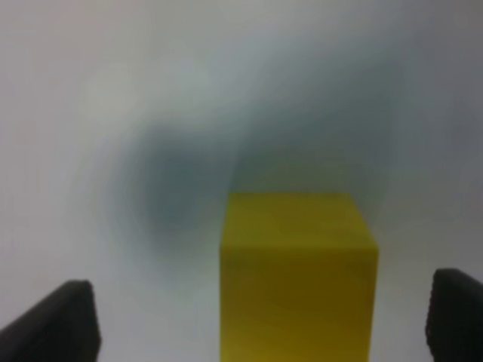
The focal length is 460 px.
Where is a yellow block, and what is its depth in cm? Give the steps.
Location: (298, 271)
Endpoints: (220, 277), (376, 277)
Size in the image = 376 - 220 = 156 px
Physical size ≈ 3.9 cm
Distance = focal length * physical size / size in the image = 460 * 3.9 / 156 = 11.5 cm
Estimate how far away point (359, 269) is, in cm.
11.4
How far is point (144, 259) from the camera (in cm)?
15.5
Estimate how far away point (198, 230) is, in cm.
15.2
